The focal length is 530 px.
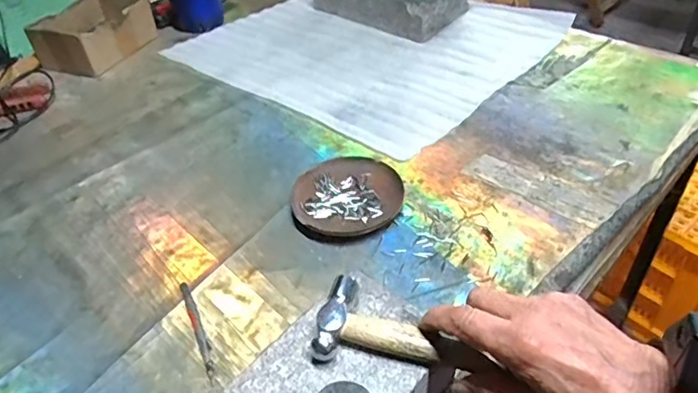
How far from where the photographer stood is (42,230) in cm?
56.1

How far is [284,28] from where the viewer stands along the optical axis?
2.942ft

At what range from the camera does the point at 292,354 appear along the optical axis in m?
0.36

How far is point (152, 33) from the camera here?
2.906ft

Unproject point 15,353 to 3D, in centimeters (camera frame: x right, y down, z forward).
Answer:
(-28.2, 13.3, 44.7)

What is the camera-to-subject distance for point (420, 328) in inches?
13.46

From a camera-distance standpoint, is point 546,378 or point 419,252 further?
point 419,252

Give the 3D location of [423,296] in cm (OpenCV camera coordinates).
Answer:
(6.5, 8.7, 46.1)

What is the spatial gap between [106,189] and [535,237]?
0.47 metres

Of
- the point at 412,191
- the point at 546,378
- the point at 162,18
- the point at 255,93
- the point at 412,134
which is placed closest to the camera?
the point at 546,378

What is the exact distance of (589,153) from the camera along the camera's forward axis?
0.59 metres

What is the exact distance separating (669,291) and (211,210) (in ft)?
2.74

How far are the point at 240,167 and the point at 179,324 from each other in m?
0.23

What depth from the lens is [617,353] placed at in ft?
0.91

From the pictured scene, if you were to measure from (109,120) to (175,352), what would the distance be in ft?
1.33

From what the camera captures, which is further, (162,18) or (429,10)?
(162,18)

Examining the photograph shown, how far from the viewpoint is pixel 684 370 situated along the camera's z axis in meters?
0.24

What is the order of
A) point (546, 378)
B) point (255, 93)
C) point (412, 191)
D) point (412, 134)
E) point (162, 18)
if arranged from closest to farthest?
point (546, 378), point (412, 191), point (412, 134), point (255, 93), point (162, 18)

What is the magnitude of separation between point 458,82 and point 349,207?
11.05 inches

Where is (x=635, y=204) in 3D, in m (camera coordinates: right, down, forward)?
(0.270, 0.008, 0.498)

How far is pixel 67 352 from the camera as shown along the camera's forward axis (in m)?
0.44

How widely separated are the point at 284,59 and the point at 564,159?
1.451 ft

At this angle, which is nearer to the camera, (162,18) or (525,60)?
(525,60)
